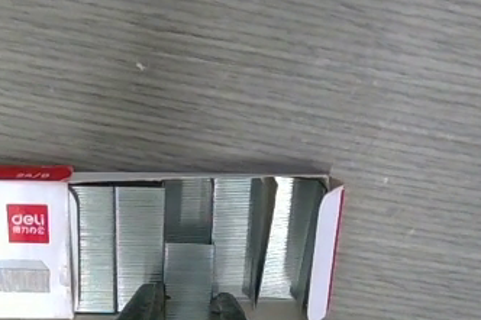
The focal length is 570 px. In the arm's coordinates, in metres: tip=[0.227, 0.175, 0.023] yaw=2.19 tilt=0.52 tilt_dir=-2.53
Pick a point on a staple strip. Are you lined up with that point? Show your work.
Staple strip: at (190, 267)
Where the gripper would land: (186, 290)
Gap right in the image ~ 0.002 m
Gap up in the image ~ 0.007 m
Image right, in the arm's axes = (cos(yaw), sin(yaw)) = (cos(2.19), sin(2.19)) = (-0.580, 0.814)
Image up, in the arm's axes = (-sin(yaw), cos(yaw)) = (-0.814, -0.580)
Move = gap right * image right + gap up * image up = 0.002 * (-0.580, 0.814) + 0.007 * (-0.814, -0.580) = (-0.007, -0.002) m
Goal = tip + move = (0.227, 0.175) + (-0.007, -0.002) = (0.220, 0.173) m
Length of the move = sqrt((-0.007)**2 + (-0.002)**2) = 0.007 m
Lined up (within 0.02 m)? 0.007 < 0.02, so yes
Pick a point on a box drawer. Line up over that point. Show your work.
Box drawer: at (238, 242)
Where the gripper would land: (186, 290)
Gap right in the image ~ 0.015 m
Gap up in the image ~ 0.014 m
Image right, in the arm's axes = (cos(yaw), sin(yaw)) = (cos(2.19), sin(2.19)) = (-0.580, 0.814)
Image up, in the arm's axes = (-sin(yaw), cos(yaw)) = (-0.814, -0.580)
Move = gap right * image right + gap up * image up = 0.015 * (-0.580, 0.814) + 0.014 * (-0.814, -0.580) = (-0.020, 0.004) m
Goal = tip + move = (0.227, 0.175) + (-0.020, 0.004) = (0.207, 0.179) m
Length of the move = sqrt((-0.020)**2 + 0.004**2) = 0.02040 m
Lined up before the move (within 0.02 m)? 0.02040 >= 0.02, so no
